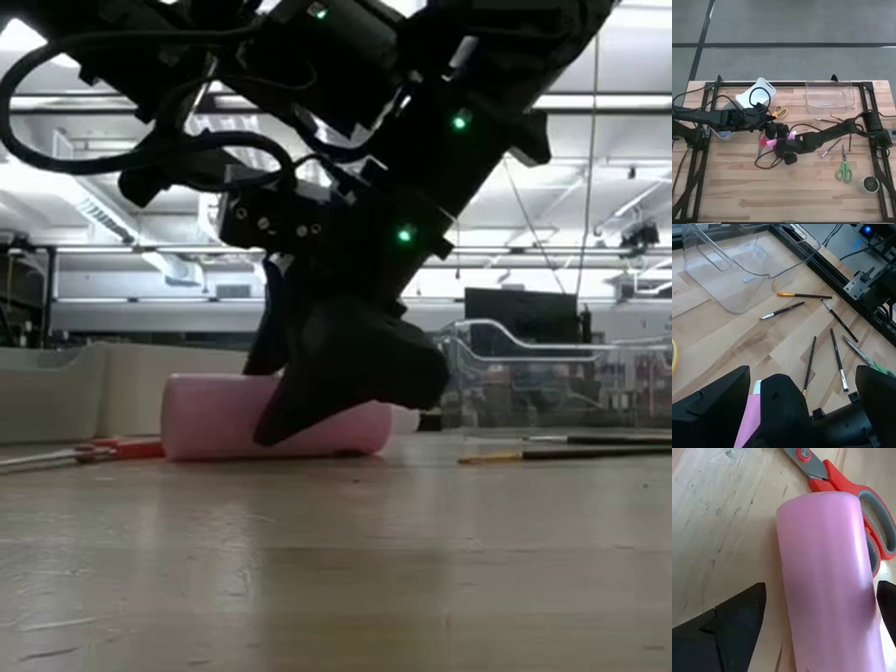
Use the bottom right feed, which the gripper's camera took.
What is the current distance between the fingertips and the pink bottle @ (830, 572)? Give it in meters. 0.021
